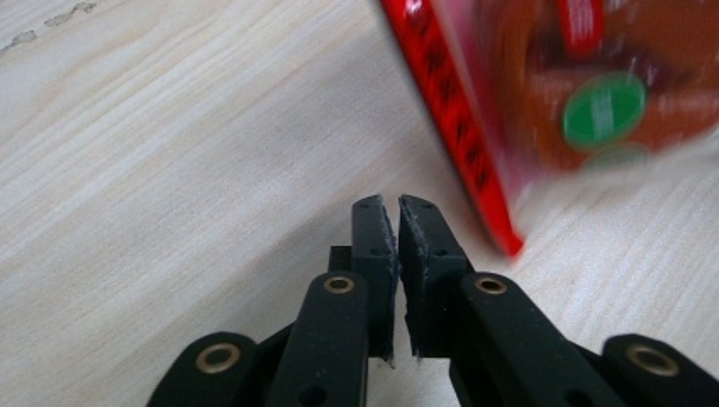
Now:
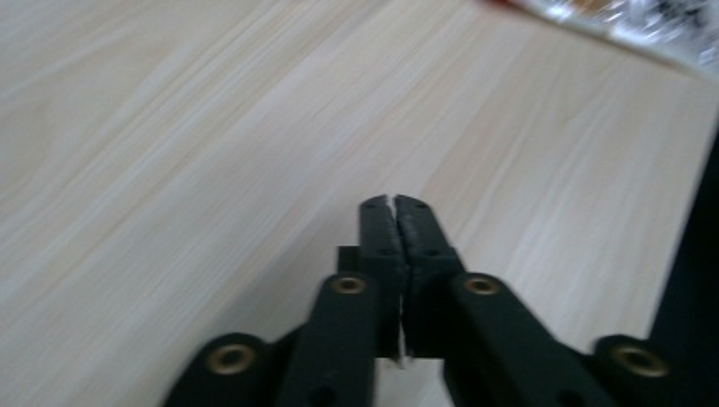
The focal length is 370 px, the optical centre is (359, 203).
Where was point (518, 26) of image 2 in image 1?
out of view
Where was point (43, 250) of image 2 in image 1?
[223, 86]
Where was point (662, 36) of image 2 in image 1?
out of view
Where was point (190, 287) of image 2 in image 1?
[355, 145]
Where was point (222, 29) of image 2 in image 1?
out of view
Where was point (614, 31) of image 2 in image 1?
out of view
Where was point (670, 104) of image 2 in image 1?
out of view
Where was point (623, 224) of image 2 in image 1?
out of view
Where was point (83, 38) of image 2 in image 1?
out of view
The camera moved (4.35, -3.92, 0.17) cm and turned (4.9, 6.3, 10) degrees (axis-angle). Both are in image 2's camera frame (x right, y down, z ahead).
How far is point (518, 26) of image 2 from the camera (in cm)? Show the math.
Match in image 1: out of view, so can't triangulate
Depth by eye ≈ 20.7 cm
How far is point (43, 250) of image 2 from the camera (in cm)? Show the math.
Match in image 1: (223, 86)
Lens distortion: small
With the camera's turn undone = (223, 86) rotated by (-4.9, -6.3, -10) degrees = (162, 144)
Disparity in x = 162 - 43 = 119 px
Pixels from centre = 162 - 359 = -197 px
Depth = (focal length * move right - pixels from centre * move ahead) / disparity = (370 * 4.35 - (-197) * 0.17) / 119 = (1609.5 - (-33.49)) / 119 = 1642.99 / 119 = 13.8 cm
